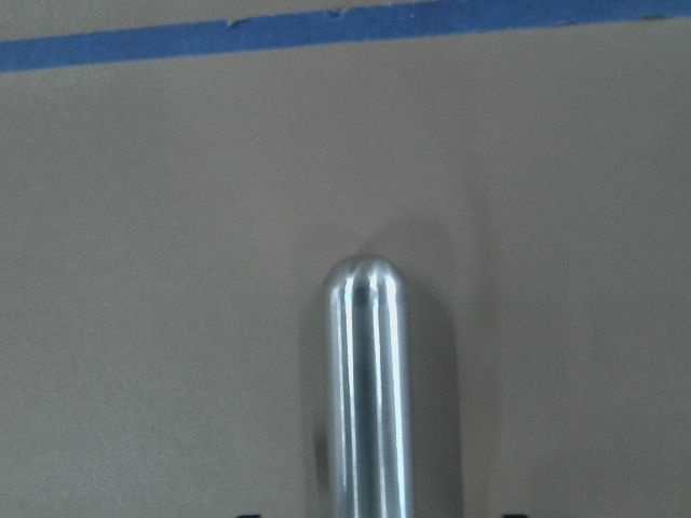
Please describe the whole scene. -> A shiny silver rod with a rounded end lies on or stands against a plain grey-brown surface, reaching in from the bottom of the photo. A strip of blue runs across the top, and small dark shapes show at the bottom edge on either side of the rod.
What's the depth to the rod @ (367, 387), in inches? Answer in a sentence. -> The rod @ (367, 387) lies at roughly 5.5 inches from the camera.
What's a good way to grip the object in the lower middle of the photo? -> Squeeze it firmly across its straight sides.
Along the viewing direction, how far away is the spot at (568, 120), in inches? Answer in a sentence. -> The z-distance from the camera to the spot at (568, 120) is 5.6 inches.
Could you estimate how far the spot at (27, 362) is from the camera, in inches? Answer in a sentence. -> From the viewpoint of this photo, the spot at (27, 362) is 6.8 inches away.
Depth of the spot at (404, 177) from the viewer, in inches? Answer in a sentence. -> The distance from the camera to the spot at (404, 177) is 5.9 inches.
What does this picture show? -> It shows a shiny, round-ended metal-looking rod against a plain grey-brown surface with a blue strip along the top.
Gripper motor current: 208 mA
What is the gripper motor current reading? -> 208 mA
